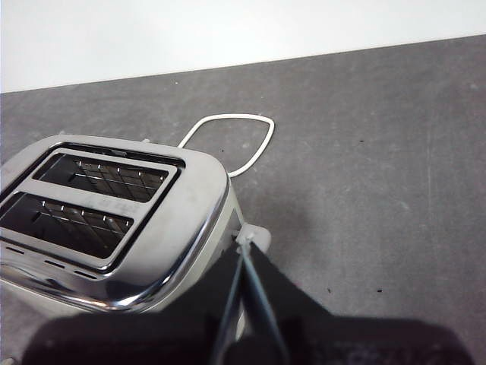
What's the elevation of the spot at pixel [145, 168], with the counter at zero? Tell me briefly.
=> Relative to the counter, the height of the spot at pixel [145, 168] is 18.0 cm.
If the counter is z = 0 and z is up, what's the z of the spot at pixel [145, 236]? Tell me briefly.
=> The spot at pixel [145, 236] is 18.3 cm above the counter.
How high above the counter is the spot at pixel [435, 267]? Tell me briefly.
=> Measured up from the counter, the spot at pixel [435, 267] is at 0.0 cm.
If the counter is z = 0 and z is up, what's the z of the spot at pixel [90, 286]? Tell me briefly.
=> Measured up from the counter, the spot at pixel [90, 286] is at 18.0 cm.
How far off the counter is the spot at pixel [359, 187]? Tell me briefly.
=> Relative to the counter, the height of the spot at pixel [359, 187] is 0.0 cm.
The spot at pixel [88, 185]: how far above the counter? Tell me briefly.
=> The spot at pixel [88, 185] is 13.8 cm above the counter.
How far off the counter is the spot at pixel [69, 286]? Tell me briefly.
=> Relative to the counter, the height of the spot at pixel [69, 286] is 17.9 cm.
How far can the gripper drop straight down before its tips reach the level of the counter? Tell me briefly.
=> The tool tip's height over the counter is 26.0 cm.
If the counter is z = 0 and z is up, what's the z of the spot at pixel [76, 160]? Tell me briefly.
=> Measured up from the counter, the spot at pixel [76, 160] is at 17.1 cm.
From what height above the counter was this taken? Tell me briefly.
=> The lens's height over the counter is 37.3 cm.
